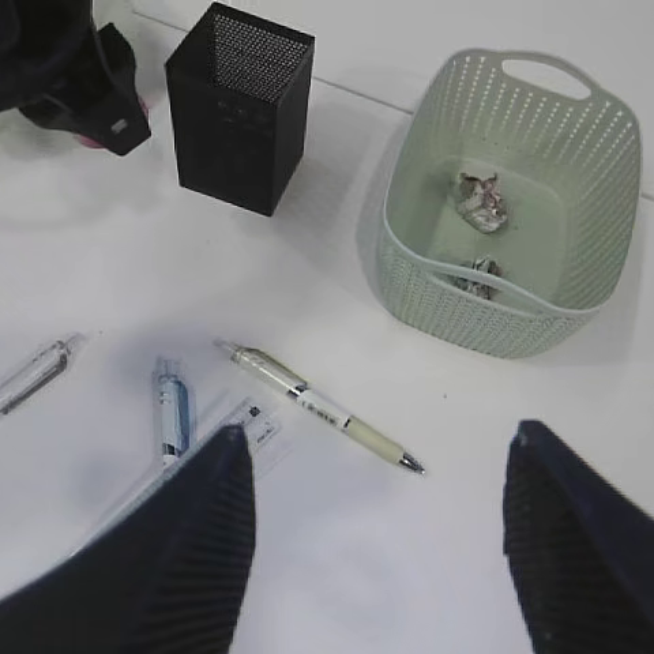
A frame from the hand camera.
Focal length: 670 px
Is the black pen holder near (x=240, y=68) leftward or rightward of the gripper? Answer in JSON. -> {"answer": "left"}
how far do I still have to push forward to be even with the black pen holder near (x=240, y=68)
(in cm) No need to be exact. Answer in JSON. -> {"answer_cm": 40}
